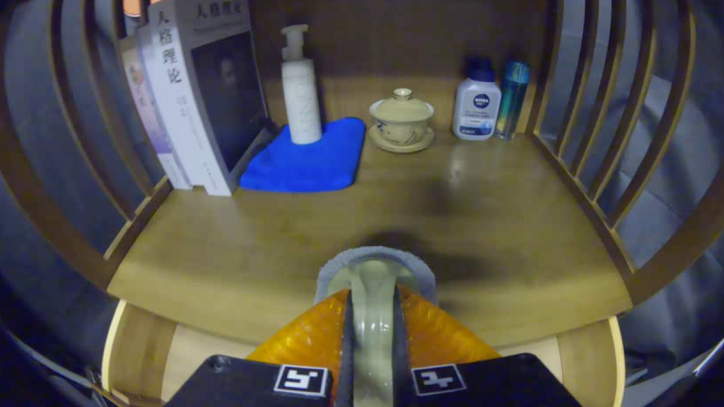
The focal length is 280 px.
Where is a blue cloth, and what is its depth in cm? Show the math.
Location: (312, 166)
Edges: (248, 164), (360, 151)
Apparent span = sqrt((360 - 248)^2 + (164 - 151)^2) = 113 px
True span ≈ 13.4 cm
Distance = focal length * true span / apparent span = 280 * 13.4 / 113 = 33.2 cm
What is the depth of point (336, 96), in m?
0.378
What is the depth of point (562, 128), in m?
0.306
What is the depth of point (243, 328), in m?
0.165
